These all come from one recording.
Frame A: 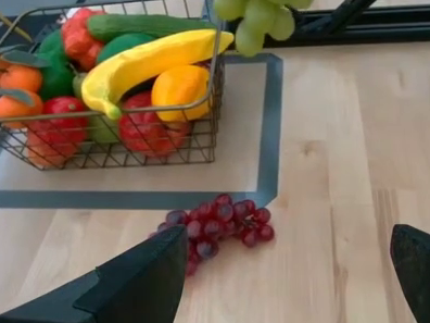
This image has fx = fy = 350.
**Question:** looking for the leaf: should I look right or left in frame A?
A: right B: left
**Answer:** B

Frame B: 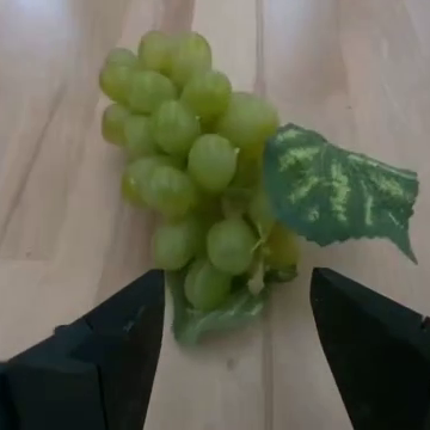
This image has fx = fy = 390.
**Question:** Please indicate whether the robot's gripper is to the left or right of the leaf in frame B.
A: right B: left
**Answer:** B

